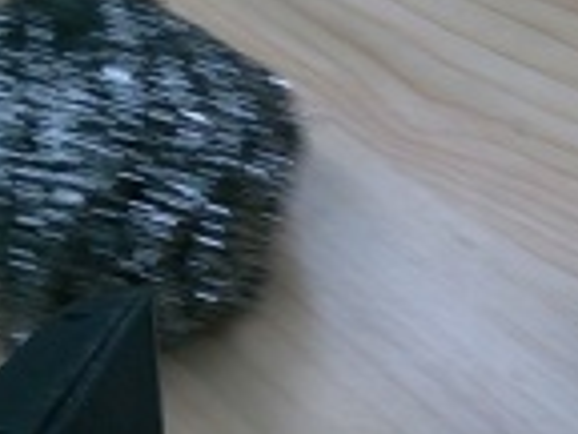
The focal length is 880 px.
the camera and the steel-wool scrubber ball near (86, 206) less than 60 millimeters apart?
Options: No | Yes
No
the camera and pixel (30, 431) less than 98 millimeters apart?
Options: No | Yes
Yes
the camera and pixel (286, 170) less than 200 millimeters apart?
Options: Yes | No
Yes
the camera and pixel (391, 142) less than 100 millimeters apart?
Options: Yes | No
No
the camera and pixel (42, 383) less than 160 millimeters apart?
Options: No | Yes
Yes
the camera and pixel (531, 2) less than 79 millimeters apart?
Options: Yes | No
No
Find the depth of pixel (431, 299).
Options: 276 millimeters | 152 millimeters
152 millimeters
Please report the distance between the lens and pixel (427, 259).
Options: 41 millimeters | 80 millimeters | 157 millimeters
157 millimeters
